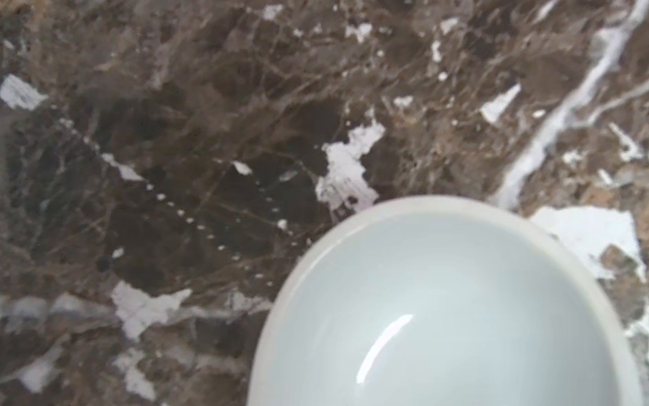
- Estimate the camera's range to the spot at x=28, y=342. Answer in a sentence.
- The camera is separated from the spot at x=28, y=342 by 109 mm.
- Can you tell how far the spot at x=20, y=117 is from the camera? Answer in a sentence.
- Relative to the camera, the spot at x=20, y=117 sits at a depth of 119 mm.
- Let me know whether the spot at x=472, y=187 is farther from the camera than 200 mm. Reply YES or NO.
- NO.
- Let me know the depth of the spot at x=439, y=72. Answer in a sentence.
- Relative to the camera, the spot at x=439, y=72 sits at a depth of 110 mm.
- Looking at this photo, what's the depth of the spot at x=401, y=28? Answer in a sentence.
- The spot at x=401, y=28 sits 113 mm from the camera.
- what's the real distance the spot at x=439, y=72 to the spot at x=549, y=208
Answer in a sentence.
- distance from the spot at x=439, y=72 to the spot at x=549, y=208 is roughly 37 mm
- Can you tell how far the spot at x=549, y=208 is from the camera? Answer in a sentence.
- Along the camera's viewing axis, the spot at x=549, y=208 is 102 mm out.
